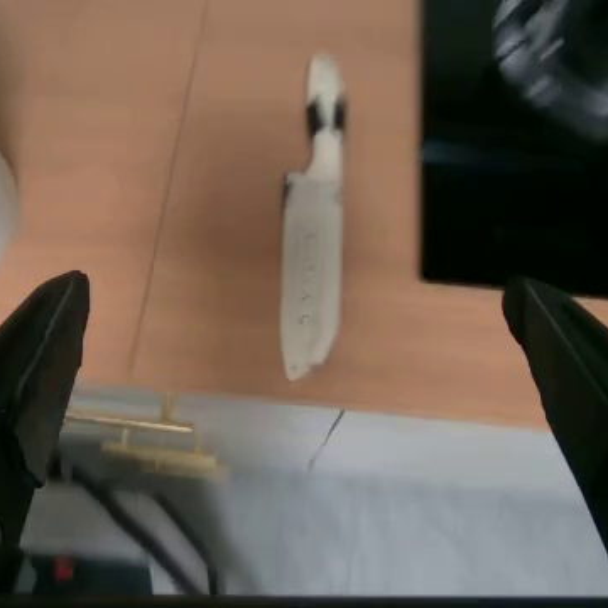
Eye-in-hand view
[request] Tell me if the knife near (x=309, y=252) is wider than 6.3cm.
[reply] No
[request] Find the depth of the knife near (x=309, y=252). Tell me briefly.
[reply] The camera depth at the knife near (x=309, y=252) is 39.5cm.
